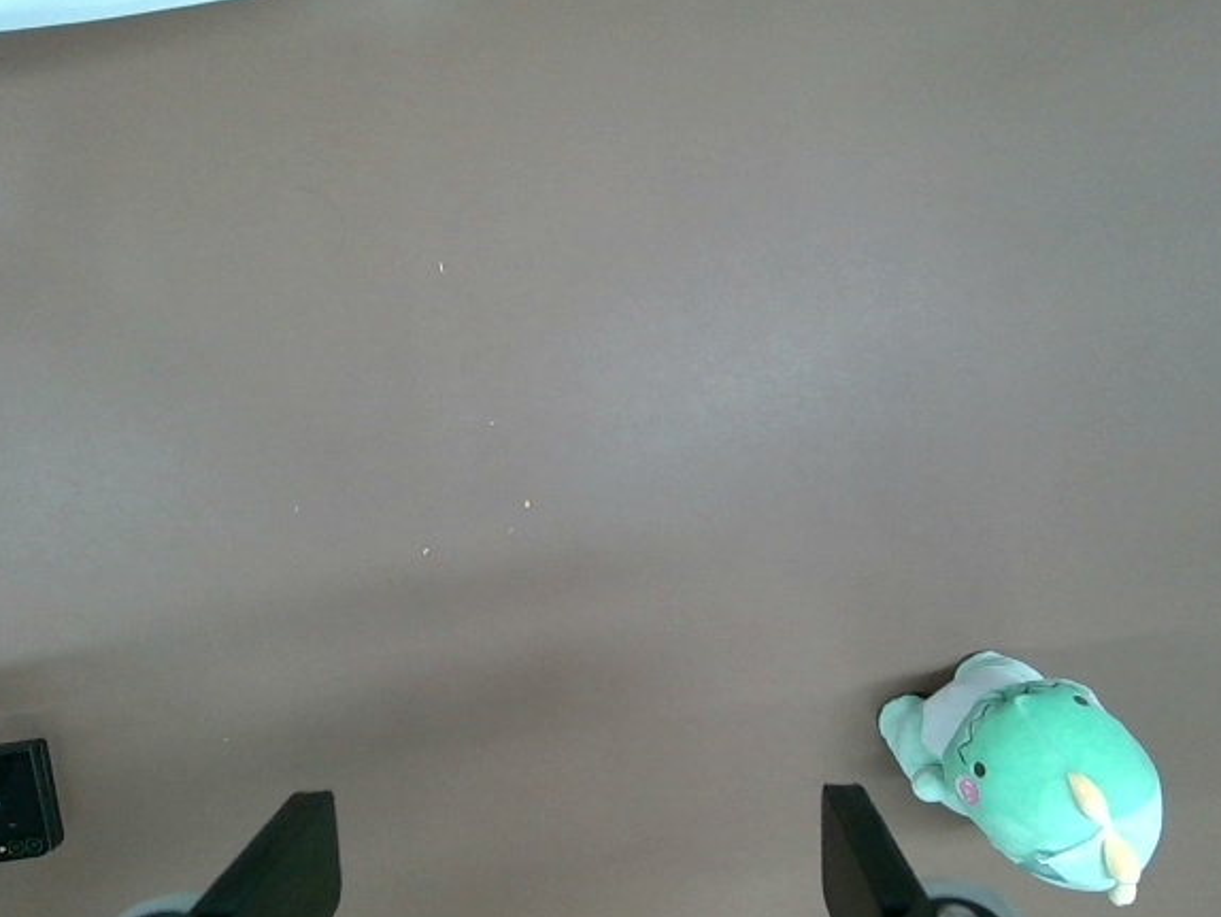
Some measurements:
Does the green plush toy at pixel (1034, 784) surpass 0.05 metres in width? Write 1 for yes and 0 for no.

1

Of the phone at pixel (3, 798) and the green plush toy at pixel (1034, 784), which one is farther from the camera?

phone

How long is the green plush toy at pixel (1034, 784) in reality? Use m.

0.155

